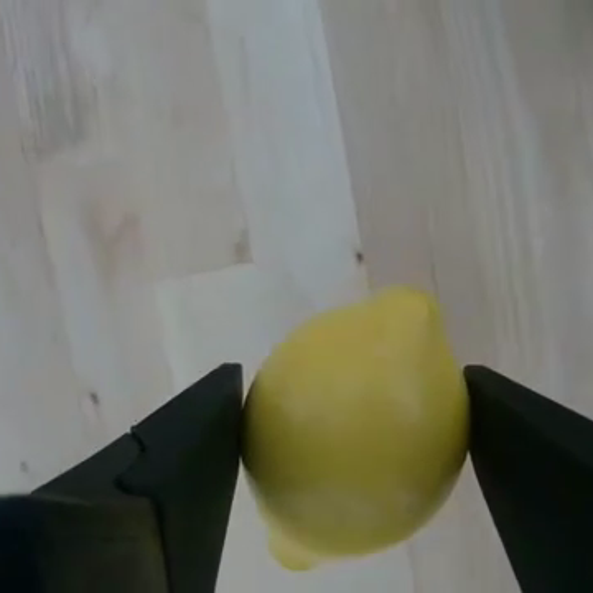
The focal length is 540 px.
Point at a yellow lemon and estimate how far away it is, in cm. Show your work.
Position in the image: (358, 402)
Opposite edges: (318, 317), (393, 542)
Size in pixels = √((393 - 318)² + (542 - 317)²) = 237 px
Physical size ≈ 4.0 cm
Depth = focal length × physical size / size in pixels = 540 × 4.0 / 237 = 9.1 cm
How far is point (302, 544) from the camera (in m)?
0.089
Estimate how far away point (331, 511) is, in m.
0.084
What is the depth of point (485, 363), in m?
0.216
